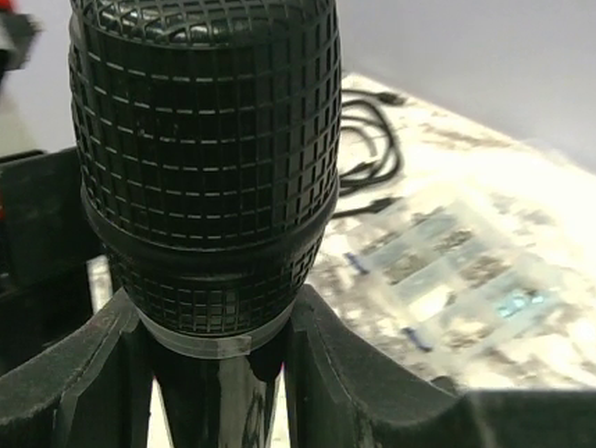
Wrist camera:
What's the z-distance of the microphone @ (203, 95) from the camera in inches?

Around 2.5 in

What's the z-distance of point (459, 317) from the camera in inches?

Around 23.2 in

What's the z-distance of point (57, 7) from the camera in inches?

Around 25.1 in

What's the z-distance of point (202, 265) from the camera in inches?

Around 3.2 in

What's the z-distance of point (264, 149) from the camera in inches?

Around 2.8 in

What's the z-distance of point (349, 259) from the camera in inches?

Around 26.7 in

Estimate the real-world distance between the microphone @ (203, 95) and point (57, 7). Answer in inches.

Around 27.0 in

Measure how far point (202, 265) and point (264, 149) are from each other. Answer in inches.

Around 0.8 in

